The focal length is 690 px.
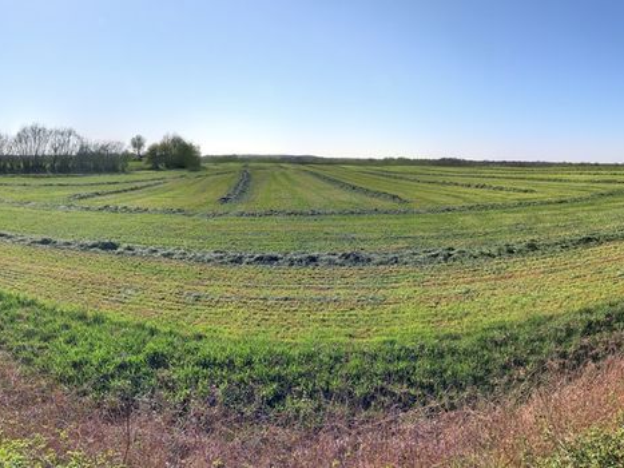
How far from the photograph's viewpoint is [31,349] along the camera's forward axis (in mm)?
9999

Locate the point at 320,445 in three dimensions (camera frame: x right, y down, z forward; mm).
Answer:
(83, 2241, 7259)

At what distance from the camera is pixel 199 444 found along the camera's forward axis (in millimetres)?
7341

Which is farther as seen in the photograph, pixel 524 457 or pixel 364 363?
pixel 364 363

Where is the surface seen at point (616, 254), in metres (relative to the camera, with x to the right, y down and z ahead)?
(7.34, 0.50, 16.56)

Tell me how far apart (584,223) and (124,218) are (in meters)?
16.7

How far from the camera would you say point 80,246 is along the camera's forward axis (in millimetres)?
18603

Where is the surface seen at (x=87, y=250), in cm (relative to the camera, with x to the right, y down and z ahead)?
(-592, 44, 1804)

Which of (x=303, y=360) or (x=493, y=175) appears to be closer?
(x=303, y=360)

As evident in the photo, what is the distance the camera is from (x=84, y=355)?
9.50 m

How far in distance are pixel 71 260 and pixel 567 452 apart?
13.7 m

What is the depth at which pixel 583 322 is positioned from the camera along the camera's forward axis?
33.1 feet

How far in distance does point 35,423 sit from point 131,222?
1765cm

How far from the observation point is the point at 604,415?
6.65 metres

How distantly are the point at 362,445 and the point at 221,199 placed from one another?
31179mm

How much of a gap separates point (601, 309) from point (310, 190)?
33.1 metres

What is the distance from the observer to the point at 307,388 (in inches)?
329

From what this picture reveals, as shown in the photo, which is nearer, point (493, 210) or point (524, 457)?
point (524, 457)

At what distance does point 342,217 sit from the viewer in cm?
2646

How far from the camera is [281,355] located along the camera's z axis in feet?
30.3

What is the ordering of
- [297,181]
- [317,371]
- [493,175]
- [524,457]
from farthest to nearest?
[493,175]
[297,181]
[317,371]
[524,457]

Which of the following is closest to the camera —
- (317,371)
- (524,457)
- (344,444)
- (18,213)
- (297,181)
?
(524,457)

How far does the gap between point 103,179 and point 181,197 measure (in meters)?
21.6
